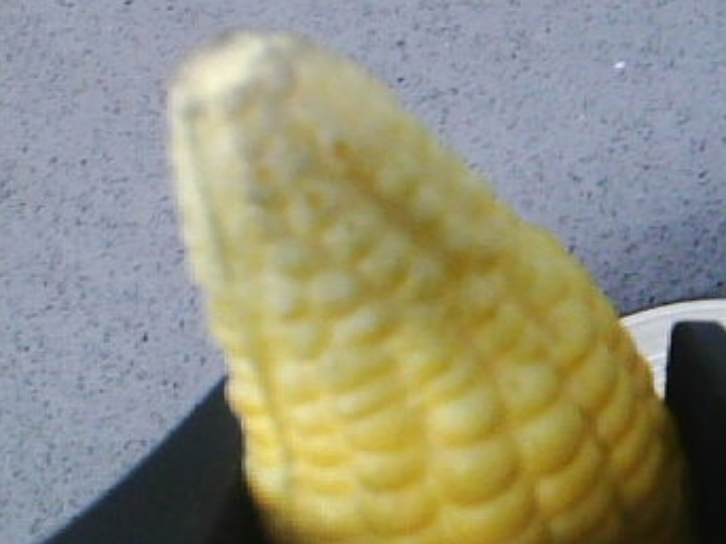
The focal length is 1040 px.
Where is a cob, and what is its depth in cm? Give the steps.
Location: (466, 470)
Endpoints: (239, 419), (617, 319)
Size in the image = sqrt((617 - 239)^2 + (419 - 319)^2) = 391 px
True size ≈ 3.5 cm
Distance from the camera = focal length * true size / size in the image = 1040 * 3.5 / 391 = 9.3 cm
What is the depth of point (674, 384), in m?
0.105
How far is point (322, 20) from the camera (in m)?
0.465
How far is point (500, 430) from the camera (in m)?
0.086
